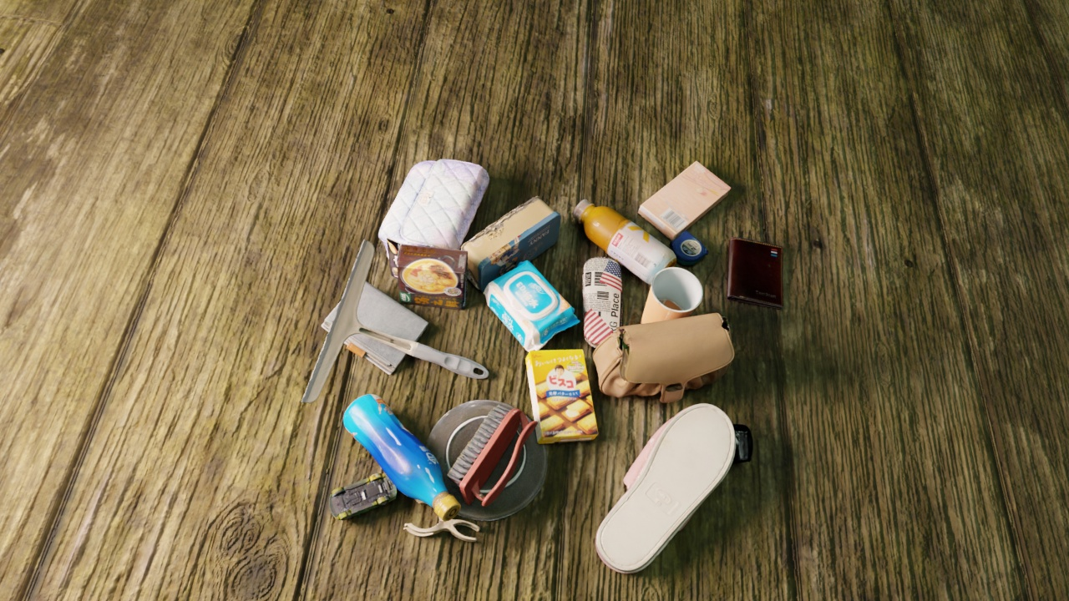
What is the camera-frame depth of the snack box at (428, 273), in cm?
118.3
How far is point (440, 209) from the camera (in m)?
1.22
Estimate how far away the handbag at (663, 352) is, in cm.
112.9
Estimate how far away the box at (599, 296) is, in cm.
123.5
